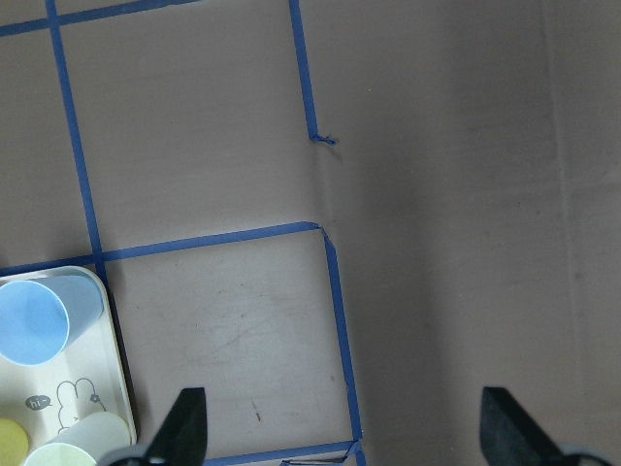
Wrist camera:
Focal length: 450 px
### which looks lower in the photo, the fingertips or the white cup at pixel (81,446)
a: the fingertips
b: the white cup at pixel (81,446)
b

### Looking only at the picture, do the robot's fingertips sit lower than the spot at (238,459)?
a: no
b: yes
a

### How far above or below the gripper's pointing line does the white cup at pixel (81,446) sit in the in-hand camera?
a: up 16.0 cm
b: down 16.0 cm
b

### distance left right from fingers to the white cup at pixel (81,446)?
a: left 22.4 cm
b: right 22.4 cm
a

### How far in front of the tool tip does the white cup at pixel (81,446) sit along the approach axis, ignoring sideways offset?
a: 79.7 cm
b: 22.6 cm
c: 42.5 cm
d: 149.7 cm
b

